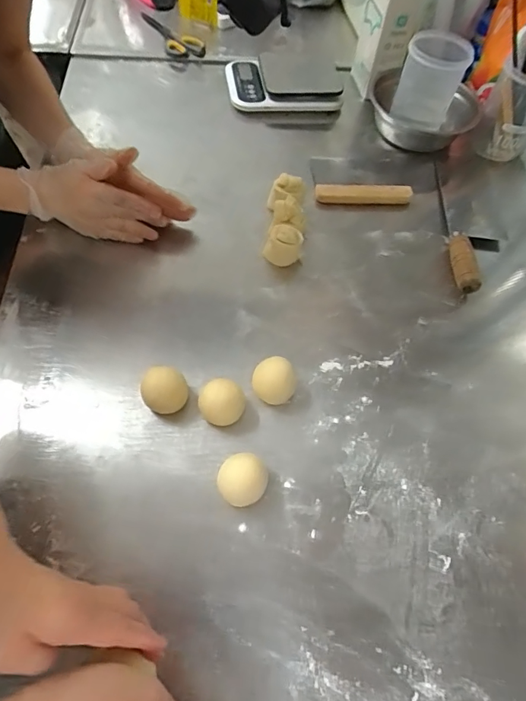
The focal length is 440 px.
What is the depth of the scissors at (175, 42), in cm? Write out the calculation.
Opposite edges: (140, 15), (205, 47)
True size across the line of sight ≈ 14.6 cm
Size in pixels = √((205 - 140)² + (47 - 15)²) = 72 px
Depth = focal length × true size / size in pixels = 440 × 14.6 / 72 = 89.2 cm
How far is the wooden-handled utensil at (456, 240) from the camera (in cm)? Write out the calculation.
Opposite edges: (434, 162), (467, 294)
True size across the line of sight ≈ 20.0 cm
Size in pixels = √((467 - 434)² + (294 - 162)²) = 136 px
Depth = focal length × true size / size in pixels = 440 × 20.0 / 136 = 64.7 cm
